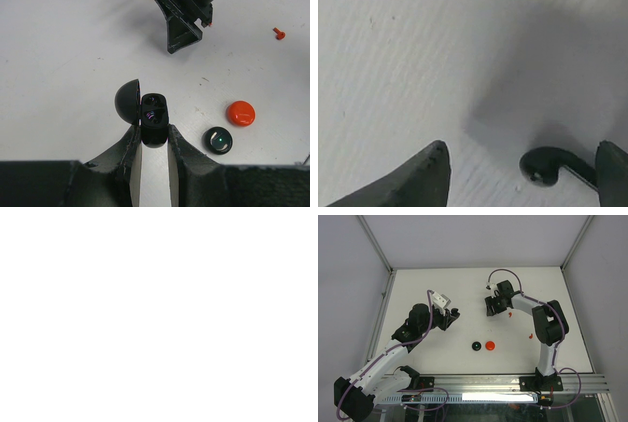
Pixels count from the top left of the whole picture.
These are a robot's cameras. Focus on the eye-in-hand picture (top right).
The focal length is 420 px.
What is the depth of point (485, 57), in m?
0.15
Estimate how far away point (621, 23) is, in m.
0.14
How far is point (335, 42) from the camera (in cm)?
16.7
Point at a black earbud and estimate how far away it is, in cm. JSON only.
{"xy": [553, 164], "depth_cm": 15.1}
